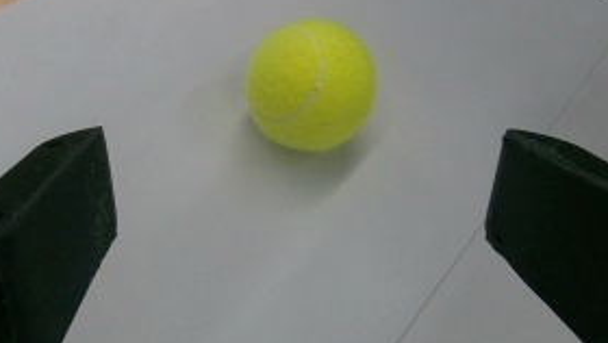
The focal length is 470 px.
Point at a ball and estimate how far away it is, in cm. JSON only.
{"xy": [311, 83], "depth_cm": 21.3}
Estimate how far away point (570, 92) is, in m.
0.322
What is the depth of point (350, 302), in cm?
22.1
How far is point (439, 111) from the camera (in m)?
0.293
